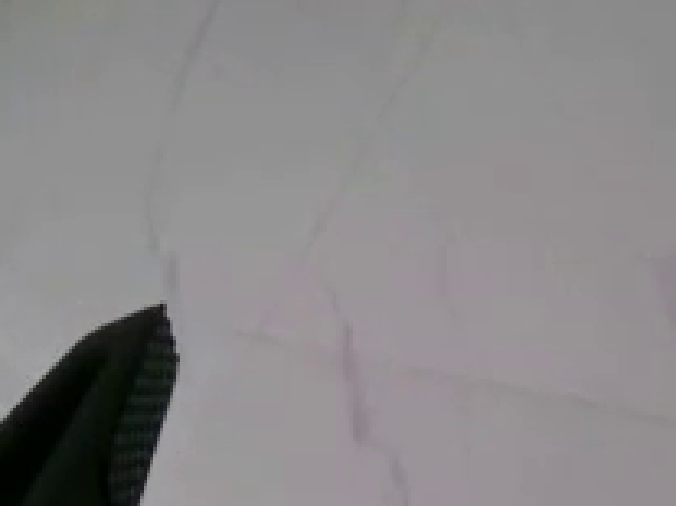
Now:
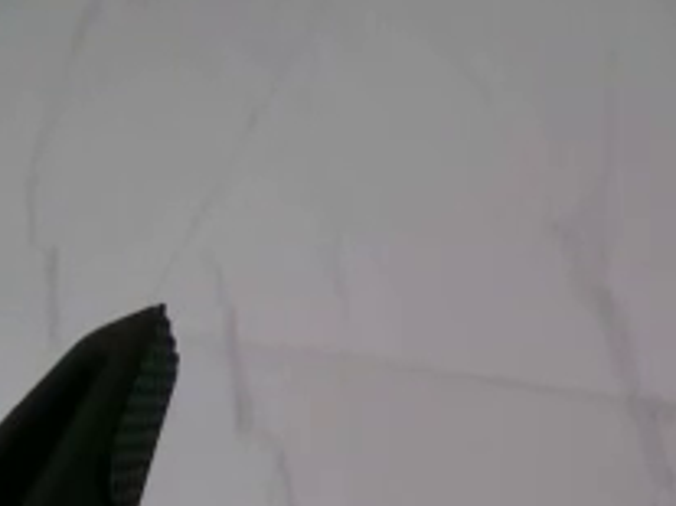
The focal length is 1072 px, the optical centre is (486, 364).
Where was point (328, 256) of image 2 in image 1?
[436, 281]
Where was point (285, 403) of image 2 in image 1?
[398, 416]
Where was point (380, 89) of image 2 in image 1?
[484, 125]
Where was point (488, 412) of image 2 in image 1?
[588, 435]
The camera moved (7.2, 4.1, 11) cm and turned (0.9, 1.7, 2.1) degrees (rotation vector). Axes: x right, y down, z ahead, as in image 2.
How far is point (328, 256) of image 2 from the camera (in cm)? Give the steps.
Same point in image 1: (436, 281)
Lens distortion: small
Corrected for the turn = (436, 281) rotated by (-0.9, -1.7, -2.1) degrees = (401, 300)
Parallax in x = 401 - 328 = 73 px
Pixels from centre = 401 - 486 = -85 px
Depth = (focal length × move right - pixels from centre × move ahead) / parallax = (1072 × 7.2 - (-85) × 11) / 73 = (7718.4 - (-935)) / 73 = 8653.4 / 73 = 118.5 cm
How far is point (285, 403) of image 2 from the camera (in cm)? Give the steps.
Same point in image 1: (398, 416)
Lens distortion: small
Corrected for the turn = (398, 416) rotated by (-0.9, -1.7, -2.1) degrees = (368, 437)
Parallax in x = 368 - 285 = 83 px
Pixels from centre = 368 - 486 = -118 px
Depth = (focal length × move right - pixels from centre × move ahead) / parallax = (1072 × 7.2 - (-118) × 11) / 83 = (7718.4 - (-1298)) / 83 = 9016.4 / 83 = 108.6 cm
